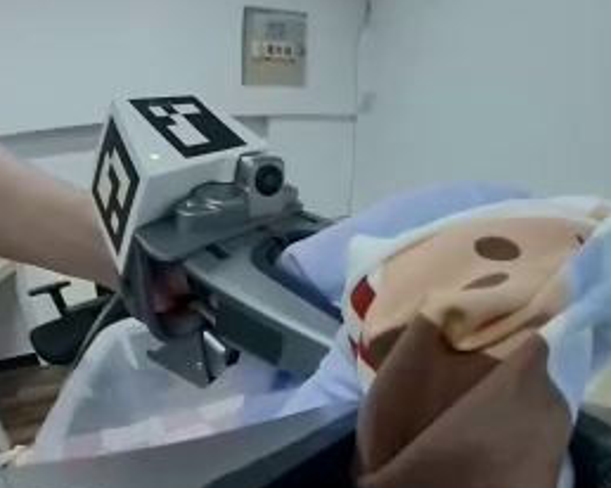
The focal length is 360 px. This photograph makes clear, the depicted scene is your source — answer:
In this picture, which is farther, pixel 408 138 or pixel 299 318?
pixel 408 138

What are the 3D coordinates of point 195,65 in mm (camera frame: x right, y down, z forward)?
(-780, -1126, 2347)

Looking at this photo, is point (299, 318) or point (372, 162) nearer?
point (299, 318)

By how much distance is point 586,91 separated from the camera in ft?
3.218

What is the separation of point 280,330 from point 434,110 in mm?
2025

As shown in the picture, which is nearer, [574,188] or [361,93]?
[574,188]

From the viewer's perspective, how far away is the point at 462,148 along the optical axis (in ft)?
5.572

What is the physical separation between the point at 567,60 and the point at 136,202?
1529 millimetres

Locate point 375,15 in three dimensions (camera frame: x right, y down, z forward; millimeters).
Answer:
(387, -1665, 2348)

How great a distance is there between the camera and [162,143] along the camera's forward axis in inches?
7.24

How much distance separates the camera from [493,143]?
148.6 cm

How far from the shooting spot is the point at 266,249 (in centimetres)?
19.0

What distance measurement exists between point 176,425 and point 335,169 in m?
2.341

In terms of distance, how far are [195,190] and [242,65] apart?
8.343 ft

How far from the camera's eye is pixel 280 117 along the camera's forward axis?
258.1cm

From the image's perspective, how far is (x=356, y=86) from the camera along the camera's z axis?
2.643m

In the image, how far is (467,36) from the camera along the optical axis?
5.057 ft

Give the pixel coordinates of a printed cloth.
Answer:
[453,441]
